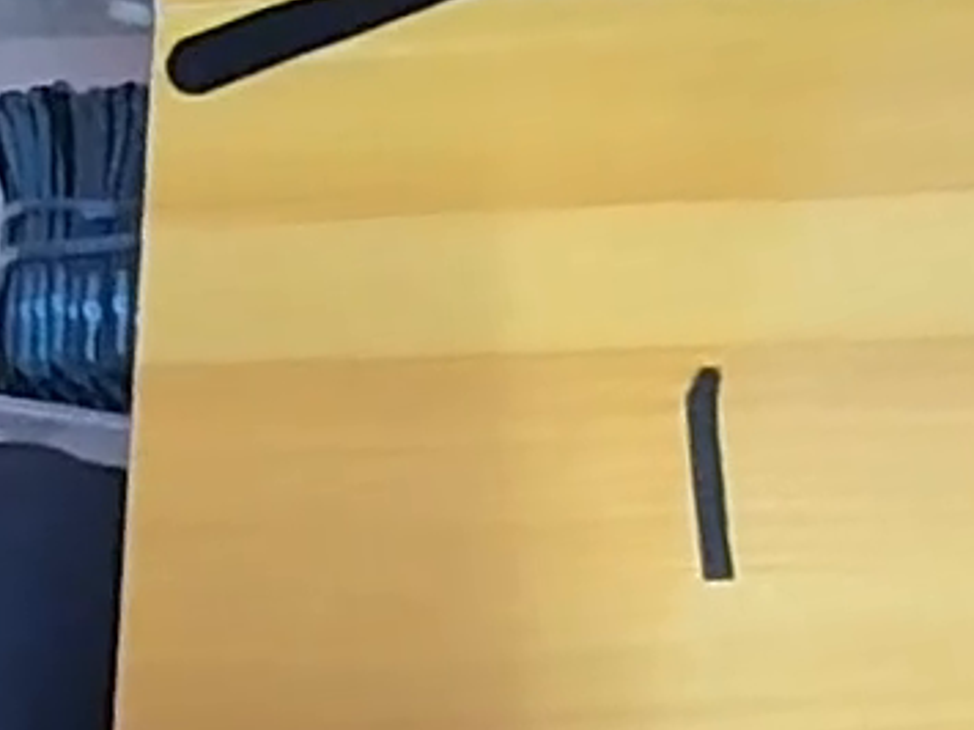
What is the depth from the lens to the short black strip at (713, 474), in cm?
45.2
